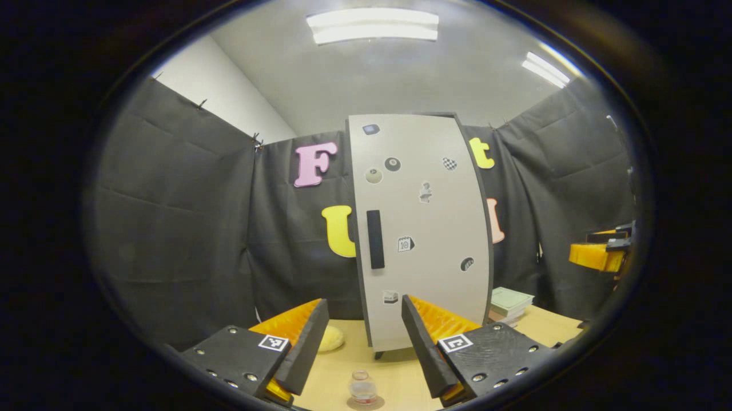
nearest to cam (the surface at (330,164)|the surface at (330,294)) - the surface at (330,294)
deeper object, the surface at (389,104) vs the surface at (313,169) - the surface at (389,104)
distance from camera to the surface at (282,289) - 0.893 m
camera depth of the surface at (368,108) - 2.484 m
direct distance the surface at (313,169)–the surface at (282,289) - 0.862 m
lens-to-surface at (408,88) distance - 2.026 m
